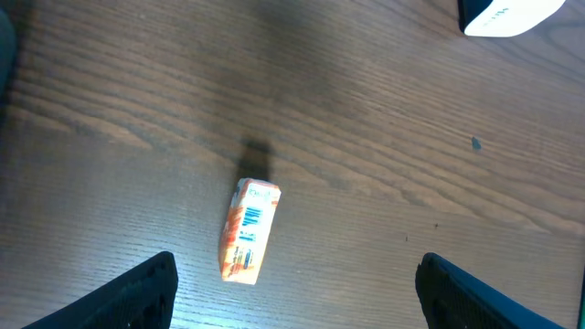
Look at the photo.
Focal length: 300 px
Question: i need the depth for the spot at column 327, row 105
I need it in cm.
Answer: 29.1

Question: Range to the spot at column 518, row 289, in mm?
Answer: 340

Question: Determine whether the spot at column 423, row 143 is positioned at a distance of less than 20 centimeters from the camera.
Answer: No.

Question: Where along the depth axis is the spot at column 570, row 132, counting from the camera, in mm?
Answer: 372

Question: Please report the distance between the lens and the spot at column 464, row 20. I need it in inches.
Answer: 13.0

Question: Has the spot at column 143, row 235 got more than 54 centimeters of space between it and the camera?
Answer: No.

